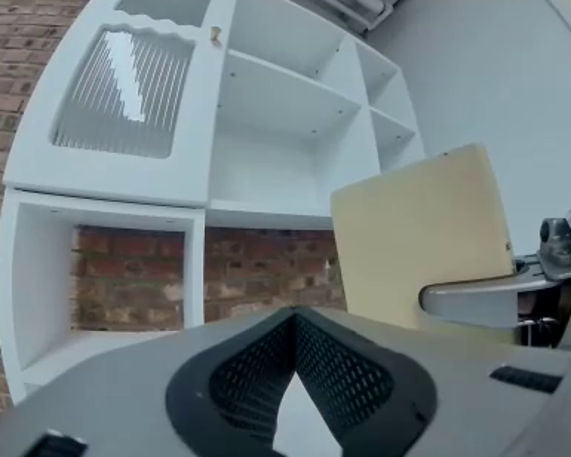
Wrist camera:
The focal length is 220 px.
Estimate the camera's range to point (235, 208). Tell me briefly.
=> I'd estimate 34.8 centimetres.
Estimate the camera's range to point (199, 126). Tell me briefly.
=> I'd estimate 31.2 centimetres.
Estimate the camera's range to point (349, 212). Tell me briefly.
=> I'd estimate 21.6 centimetres.
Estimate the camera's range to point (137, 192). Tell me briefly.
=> I'd estimate 26.8 centimetres.
